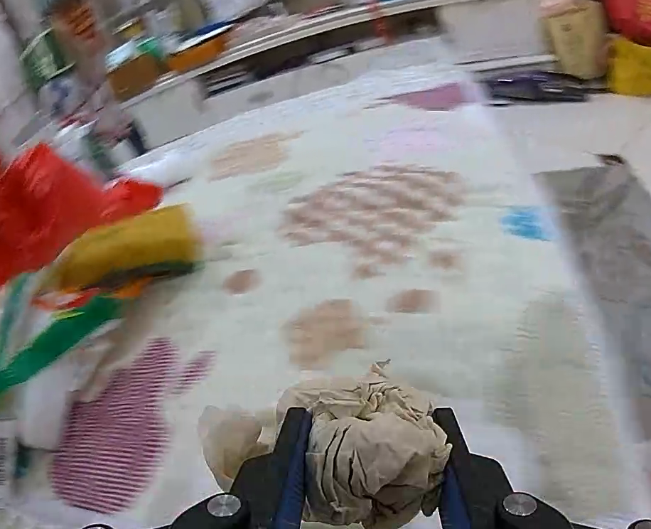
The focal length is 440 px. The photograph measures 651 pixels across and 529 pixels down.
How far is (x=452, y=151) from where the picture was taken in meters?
0.341

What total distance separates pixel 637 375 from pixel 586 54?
1.447 m

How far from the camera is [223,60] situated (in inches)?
68.61

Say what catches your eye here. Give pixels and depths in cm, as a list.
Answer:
- crumpled beige paper wad (372,460): 9.2 cm
- rug (393,246): 27.1 cm

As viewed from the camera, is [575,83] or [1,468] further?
[575,83]

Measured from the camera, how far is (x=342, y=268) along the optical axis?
271 millimetres

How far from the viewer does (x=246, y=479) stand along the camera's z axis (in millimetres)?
82

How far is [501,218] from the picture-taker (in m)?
0.258

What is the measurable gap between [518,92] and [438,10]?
454mm

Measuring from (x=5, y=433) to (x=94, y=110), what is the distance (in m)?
2.457

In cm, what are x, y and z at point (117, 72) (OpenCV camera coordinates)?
(-99.0, -92.8, 177.7)

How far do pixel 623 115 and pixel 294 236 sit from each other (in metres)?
1.556

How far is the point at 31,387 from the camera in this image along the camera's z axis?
8.77 inches

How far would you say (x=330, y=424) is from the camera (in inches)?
4.11

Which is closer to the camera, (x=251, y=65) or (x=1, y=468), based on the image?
(x=1, y=468)

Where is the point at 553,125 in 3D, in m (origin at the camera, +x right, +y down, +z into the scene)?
(0.777, -0.507, 1.333)

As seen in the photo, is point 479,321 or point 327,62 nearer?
point 479,321

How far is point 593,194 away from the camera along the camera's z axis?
0.997 m
